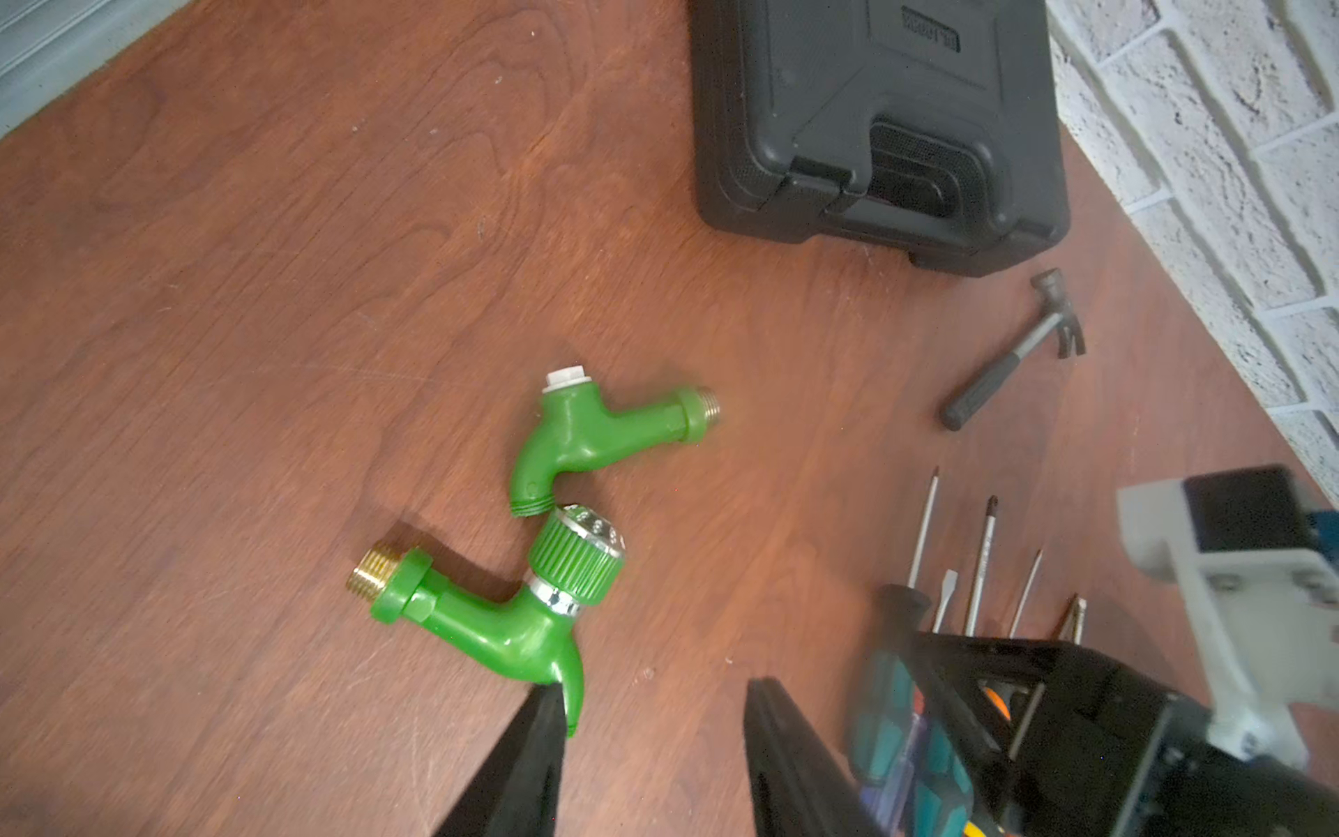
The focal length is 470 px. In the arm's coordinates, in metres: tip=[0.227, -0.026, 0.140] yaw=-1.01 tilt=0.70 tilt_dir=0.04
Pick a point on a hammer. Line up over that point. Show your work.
Hammer: pixel (1015, 356)
Going straight down, the gripper lands at: (566, 587)
Error right in the picture ≈ 0.329 m
Error up in the picture ≈ 0.124 m
Picture right, in the arm's axes = (cos(yaw), sin(yaw)) = (cos(-1.01), sin(-1.01)) = (0.532, -0.847)
Picture up, in the arm's axes = (-sin(yaw), cos(yaw)) = (0.847, 0.532)
Move = error right · picture right + error up · picture up = 0.329 · (0.532, -0.847) + 0.124 · (0.847, 0.532) = (0.280, -0.213) m
Goal = tip + move = (0.227, -0.026) + (0.280, -0.213) = (0.507, -0.239) m
Distance to move = √(0.280² + (-0.213)²) = 0.352 m
Lined up to begin with (within 0.02 m)? 0.352 ≥ 0.02, so no
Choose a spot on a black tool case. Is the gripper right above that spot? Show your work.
Black tool case: pixel (870, 109)
Going straight down, the gripper lands at: (566, 587)
Error right in the picture ≈ 0.140 m
Error up in the picture ≈ 0.211 m
Picture right, in the arm's axes = (cos(yaw), sin(yaw)) = (cos(-1.01), sin(-1.01)) = (0.532, -0.847)
Picture up, in the arm's axes = (-sin(yaw), cos(yaw)) = (0.847, 0.532)
Move = error right · picture right + error up · picture up = 0.140 · (0.532, -0.847) + 0.211 · (0.847, 0.532) = (0.253, -0.006) m
Goal = tip + move = (0.227, -0.026) + (0.253, -0.006) = (0.480, -0.032) m
Distance to move = √(0.253² + (-0.006)²) = 0.253 m
Lined up (within 0.02 m)? 0.253 ≥ 0.02, so no
